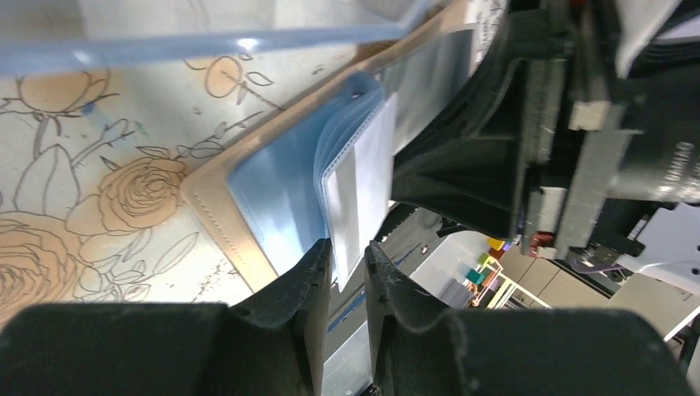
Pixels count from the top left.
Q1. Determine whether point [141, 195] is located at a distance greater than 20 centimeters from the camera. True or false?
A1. false

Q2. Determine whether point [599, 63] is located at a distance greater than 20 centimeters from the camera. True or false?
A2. false

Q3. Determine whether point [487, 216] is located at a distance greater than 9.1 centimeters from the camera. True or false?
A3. true

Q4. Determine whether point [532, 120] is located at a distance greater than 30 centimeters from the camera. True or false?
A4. false

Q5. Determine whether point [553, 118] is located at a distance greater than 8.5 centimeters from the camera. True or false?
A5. true

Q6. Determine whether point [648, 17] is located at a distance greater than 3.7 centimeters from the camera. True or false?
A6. true

